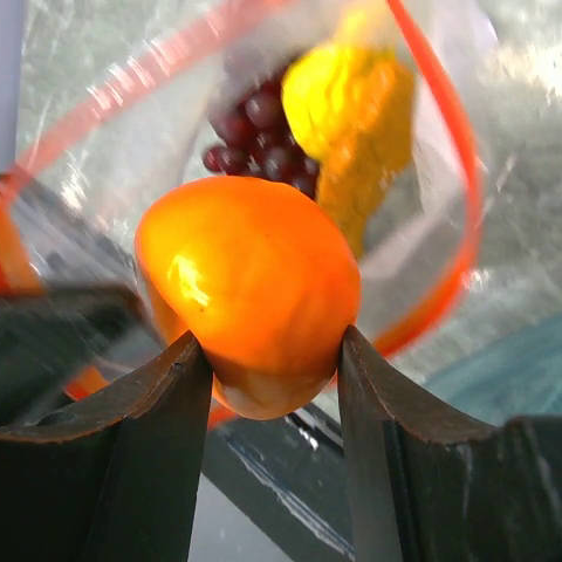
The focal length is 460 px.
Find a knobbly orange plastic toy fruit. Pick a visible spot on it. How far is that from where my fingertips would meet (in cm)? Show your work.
Where the fingertips would meet: at (274, 335), depth ≈ 14.9 cm
Knobbly orange plastic toy fruit: at (247, 266), depth ≈ 11.3 cm
Ahead = object depth − fingertip depth = 11.3 − 14.9 = -3.6 cm
Right of the fingertips ≈ -0.5 cm
Down from the fingertips ≈ -2.1 cm
Distance = √(ahead² + right² + down²) = √((-3.6)² + (-0.5)² + (-2.1)²) = 4.2 cm
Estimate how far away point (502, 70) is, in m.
0.234
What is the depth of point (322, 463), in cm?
35.2
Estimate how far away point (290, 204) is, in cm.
12.6
